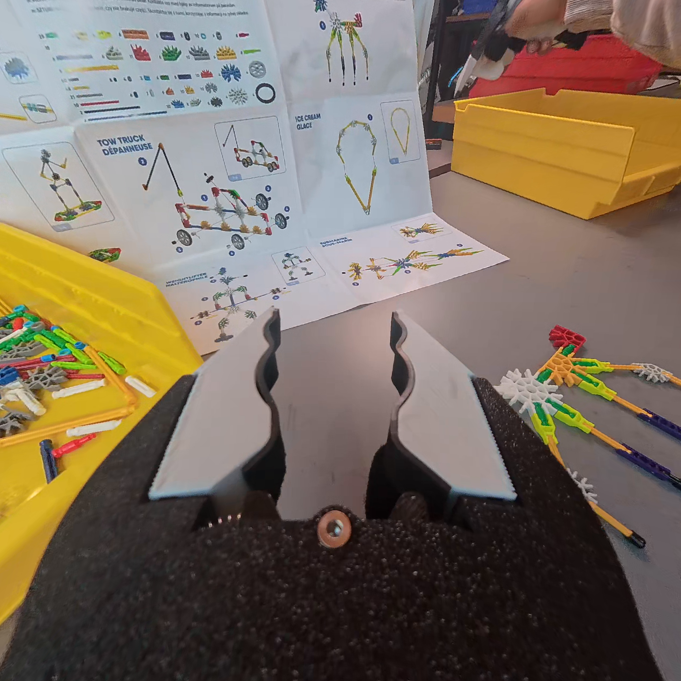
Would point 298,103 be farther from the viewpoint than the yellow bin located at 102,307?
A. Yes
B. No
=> A
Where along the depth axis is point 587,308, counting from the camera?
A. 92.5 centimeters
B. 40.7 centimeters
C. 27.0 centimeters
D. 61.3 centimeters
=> C
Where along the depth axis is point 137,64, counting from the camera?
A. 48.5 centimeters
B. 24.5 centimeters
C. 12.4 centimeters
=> B
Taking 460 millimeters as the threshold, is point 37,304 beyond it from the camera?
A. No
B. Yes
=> A
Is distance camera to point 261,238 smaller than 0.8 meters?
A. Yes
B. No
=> A
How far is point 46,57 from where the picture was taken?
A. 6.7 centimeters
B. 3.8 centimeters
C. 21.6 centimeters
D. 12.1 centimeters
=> C
